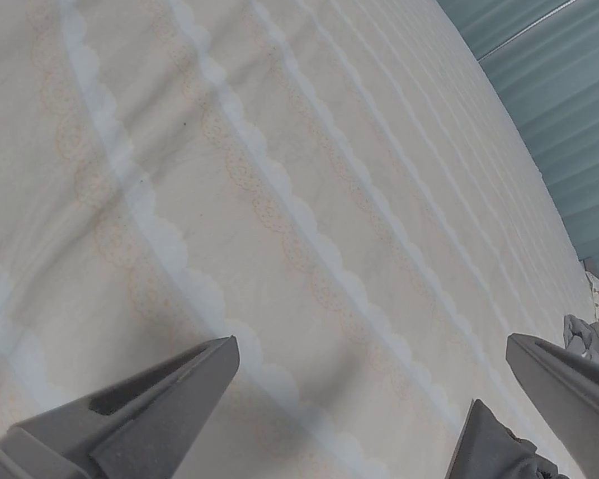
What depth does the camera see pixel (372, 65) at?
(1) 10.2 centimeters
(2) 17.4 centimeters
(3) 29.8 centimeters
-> (3) 29.8 centimeters
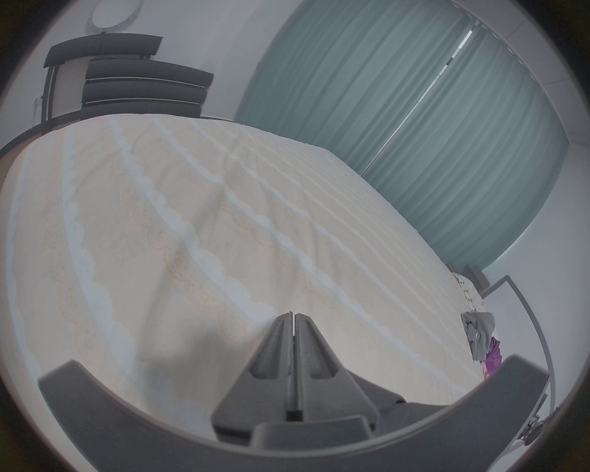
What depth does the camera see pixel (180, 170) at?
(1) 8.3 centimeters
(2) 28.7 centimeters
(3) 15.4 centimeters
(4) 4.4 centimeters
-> (3) 15.4 centimeters
